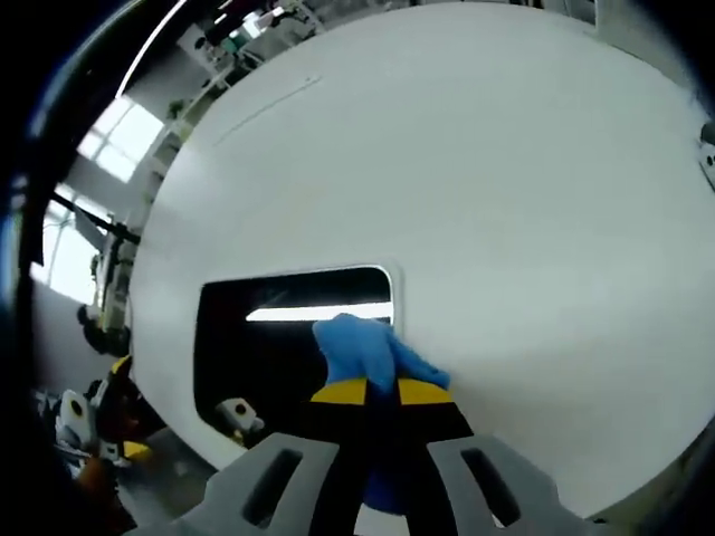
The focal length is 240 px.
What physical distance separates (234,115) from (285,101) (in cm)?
24.5

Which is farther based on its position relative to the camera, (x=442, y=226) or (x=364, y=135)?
(x=364, y=135)

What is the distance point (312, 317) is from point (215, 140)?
55.2 centimetres

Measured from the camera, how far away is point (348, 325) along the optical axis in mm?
120

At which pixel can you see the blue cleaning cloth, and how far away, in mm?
[363, 345], 111 mm

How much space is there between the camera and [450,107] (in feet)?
0.60

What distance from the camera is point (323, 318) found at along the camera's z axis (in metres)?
0.16

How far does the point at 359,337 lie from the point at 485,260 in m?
0.09

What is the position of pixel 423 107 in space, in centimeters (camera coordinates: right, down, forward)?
(5.5, -17.0, 19.3)

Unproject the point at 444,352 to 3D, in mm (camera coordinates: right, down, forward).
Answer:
(44, 47, 129)

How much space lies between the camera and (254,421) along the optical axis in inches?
6.09

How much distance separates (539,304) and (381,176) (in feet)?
0.49

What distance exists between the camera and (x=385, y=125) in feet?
0.66

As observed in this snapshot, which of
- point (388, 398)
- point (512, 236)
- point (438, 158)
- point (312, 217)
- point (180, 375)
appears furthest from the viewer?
point (180, 375)

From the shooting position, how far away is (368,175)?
0.19 m

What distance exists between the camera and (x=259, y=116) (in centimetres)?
33.7

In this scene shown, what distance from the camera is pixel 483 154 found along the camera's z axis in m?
0.16

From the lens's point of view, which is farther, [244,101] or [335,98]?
[244,101]
